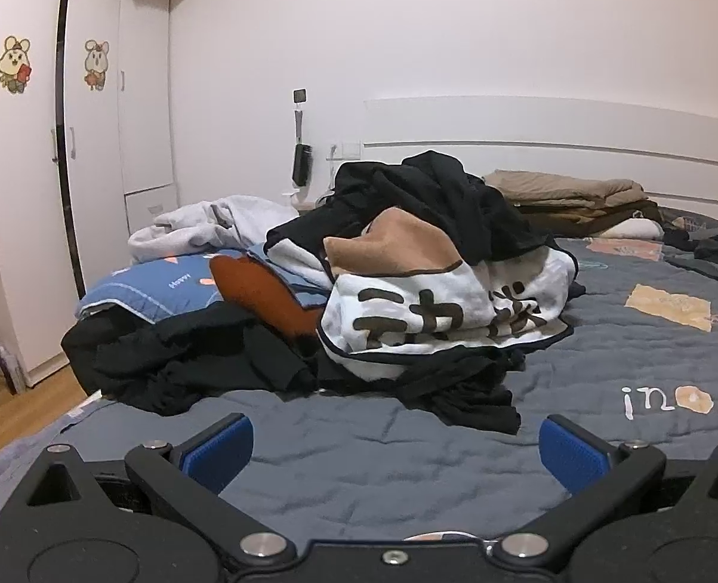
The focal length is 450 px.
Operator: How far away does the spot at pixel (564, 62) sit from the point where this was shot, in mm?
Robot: 1498
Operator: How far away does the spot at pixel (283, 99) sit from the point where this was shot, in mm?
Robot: 1977
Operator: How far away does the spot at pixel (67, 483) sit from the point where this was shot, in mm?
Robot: 79
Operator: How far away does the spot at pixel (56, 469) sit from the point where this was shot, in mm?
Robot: 79
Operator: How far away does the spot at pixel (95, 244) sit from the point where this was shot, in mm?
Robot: 1782
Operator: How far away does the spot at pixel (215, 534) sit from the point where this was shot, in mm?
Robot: 62
